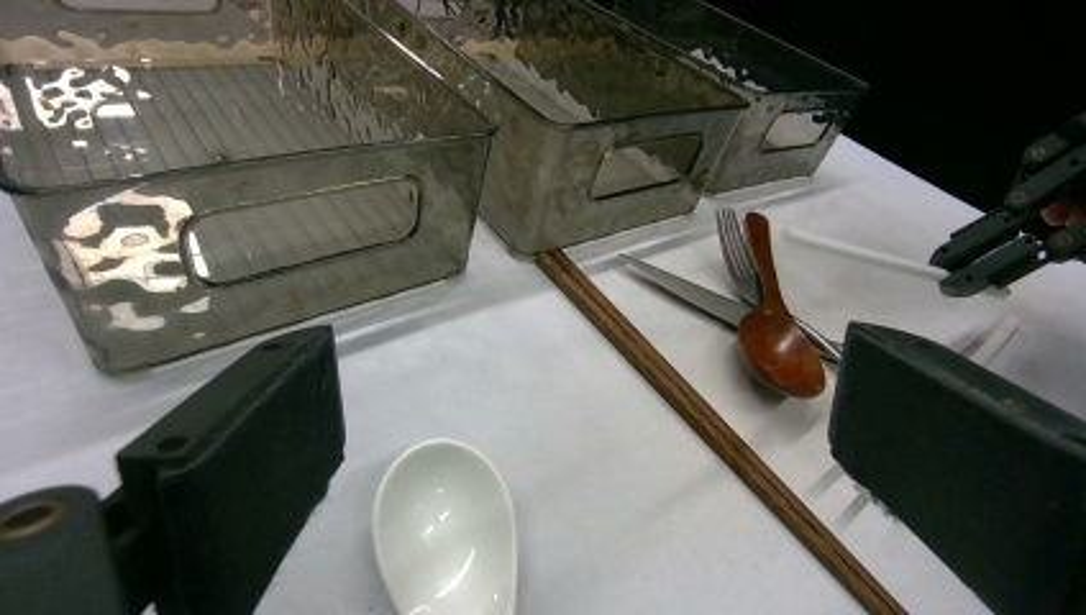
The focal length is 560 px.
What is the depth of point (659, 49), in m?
0.37
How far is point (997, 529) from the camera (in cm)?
6.5
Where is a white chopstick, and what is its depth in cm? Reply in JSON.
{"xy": [925, 275], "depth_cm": 27.2}
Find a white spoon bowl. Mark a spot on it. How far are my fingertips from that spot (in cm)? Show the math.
Where the fingertips would meet: at (589, 344), depth ≈ 11.4 cm
White spoon bowl: at (441, 506), depth ≈ 17.3 cm
Ahead = object depth - fingertip depth = 17.3 - 11.4 = 5.9 cm
Right of the fingertips ≈ -4.1 cm
Down from the fingertips ≈ 5.4 cm
Straight-line distance = √(ahead² + right² + down²) = √(5.9² + (-4.1)² + 5.4²) = 9.0 cm
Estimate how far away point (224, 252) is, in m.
0.21
